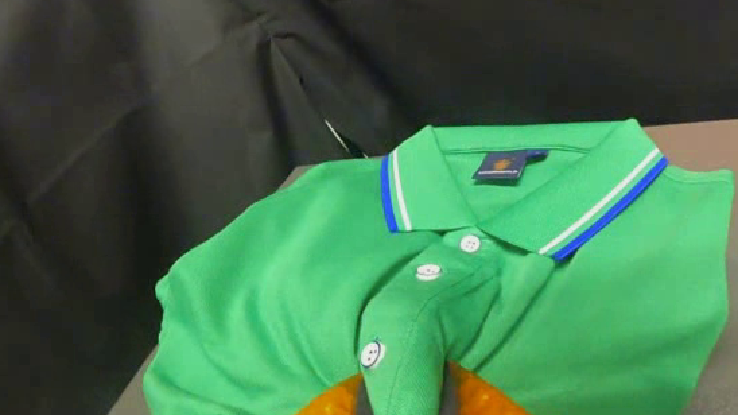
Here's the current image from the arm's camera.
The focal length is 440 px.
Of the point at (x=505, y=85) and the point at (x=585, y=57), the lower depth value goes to the point at (x=585, y=57).
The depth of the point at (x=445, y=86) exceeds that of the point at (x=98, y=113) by 21 cm.
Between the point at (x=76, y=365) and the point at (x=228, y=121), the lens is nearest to the point at (x=76, y=365).
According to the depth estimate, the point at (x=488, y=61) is 80 cm from the camera.
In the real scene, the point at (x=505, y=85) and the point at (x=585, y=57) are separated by 18 cm, point to point.
